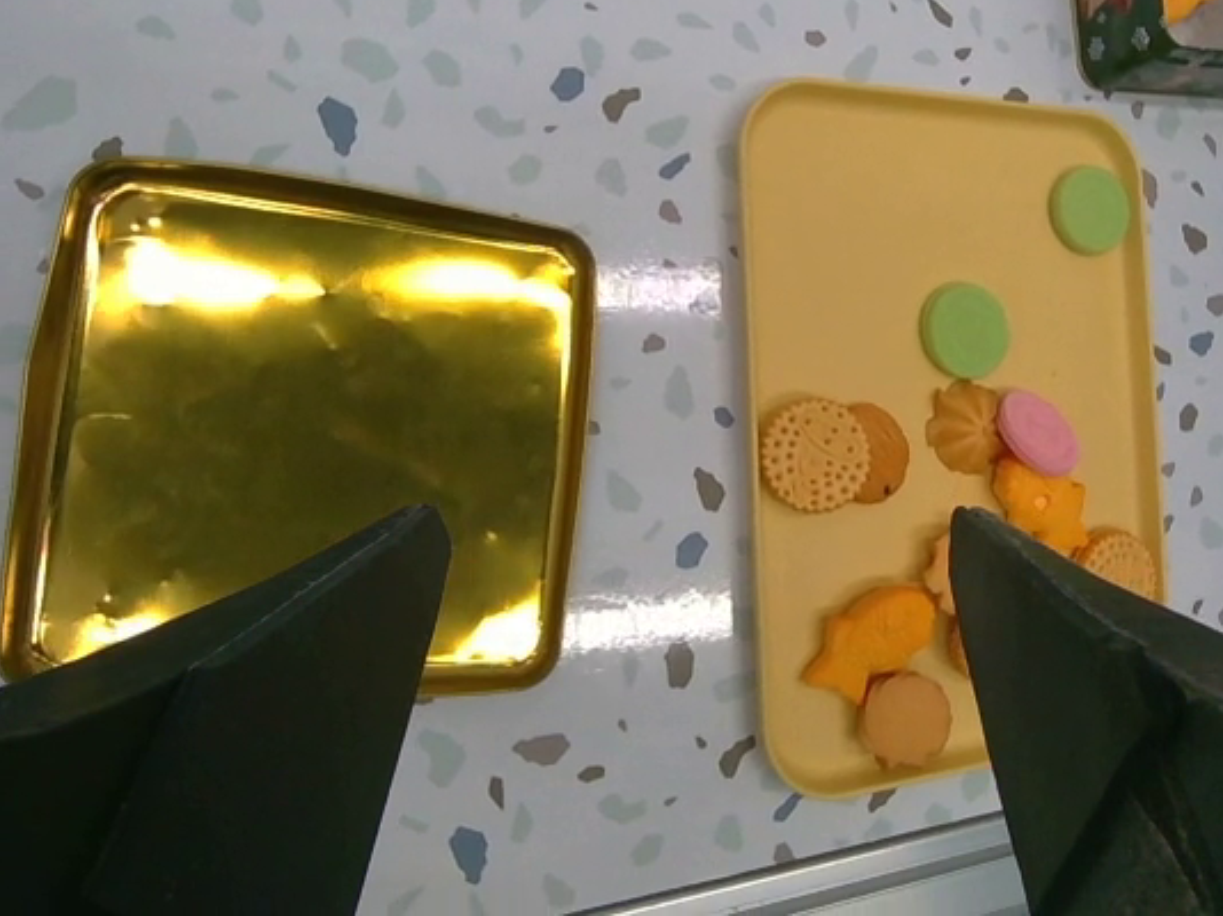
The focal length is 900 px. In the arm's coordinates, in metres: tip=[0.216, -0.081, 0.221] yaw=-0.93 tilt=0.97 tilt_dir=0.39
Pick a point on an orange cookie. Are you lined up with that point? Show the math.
Orange cookie: at (882, 433)
Spot straight below the gripper: (526, 480)
Error right in the picture: about 0.152 m
Error up in the picture: about 0.020 m
Picture right, in the arm's axes = (cos(yaw), sin(yaw)) = (cos(-0.93), sin(-0.93)) = (0.598, -0.802)
Picture up, in the arm's axes = (-sin(yaw), cos(yaw)) = (0.802, 0.598)
Move = error right * picture right + error up * picture up = 0.152 * (0.598, -0.802) + 0.020 * (0.802, 0.598) = (0.107, -0.110) m
New position = tip + move = (0.216, -0.081) + (0.107, -0.110) = (0.323, -0.191) m
Length of the move = sqrt(0.107^2 + (-0.110)^2) = 0.153 m
Lined up (within 0.02 m)? 0.153 >= 0.02, so no
